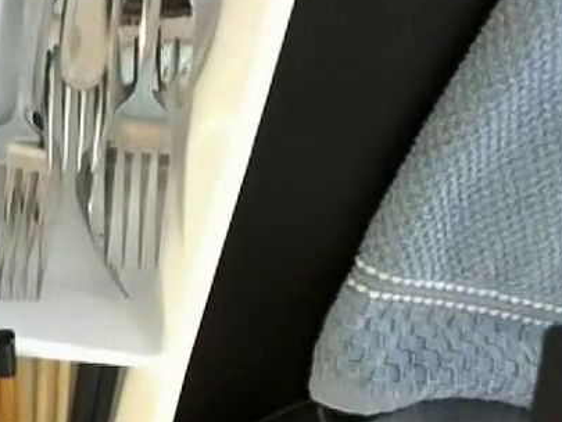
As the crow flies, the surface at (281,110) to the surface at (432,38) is 6.2 cm.
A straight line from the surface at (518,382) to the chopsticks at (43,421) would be 20.1 cm long.
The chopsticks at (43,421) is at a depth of 42.5 cm.
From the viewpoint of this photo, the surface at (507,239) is 44.2 cm away.
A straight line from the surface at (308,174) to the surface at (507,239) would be 8.5 cm long.
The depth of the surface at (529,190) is 43.3 cm.
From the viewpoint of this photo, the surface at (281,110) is 41.1 cm away.
